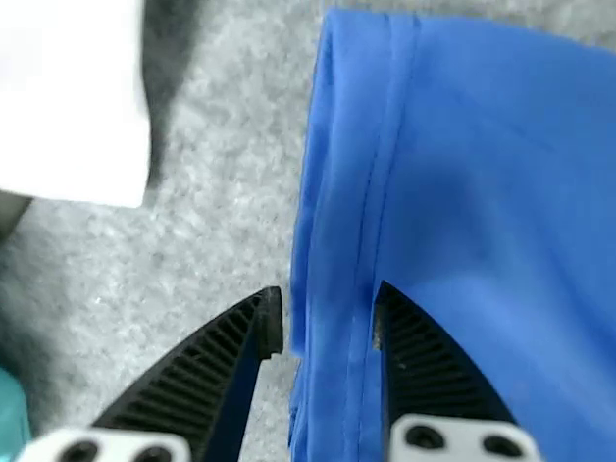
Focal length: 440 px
I need to know which of the spot at x=324, y=158 and the spot at x=285, y=326 is farther from the camera.
1. the spot at x=324, y=158
2. the spot at x=285, y=326
=> 2
I need to know which of the spot at x=244, y=214 and the spot at x=215, y=379 is farther from the camera.
1. the spot at x=215, y=379
2. the spot at x=244, y=214
=> 2
I need to know which of the spot at x=395, y=452 and the spot at x=268, y=290 is farther from the camera.
1. the spot at x=395, y=452
2. the spot at x=268, y=290
=> 2
Estimate depth: the spot at x=237, y=274.
1. 247 mm
2. 138 mm
=> 2
If I drew a straight line from the spot at x=395, y=452 to the spot at x=285, y=326, how long would it be?
1. 123 mm
2. 80 mm
=> 2
Between the spot at x=268, y=290 and the spot at x=244, y=214, how far is it (millimeters)?
=> 23 mm
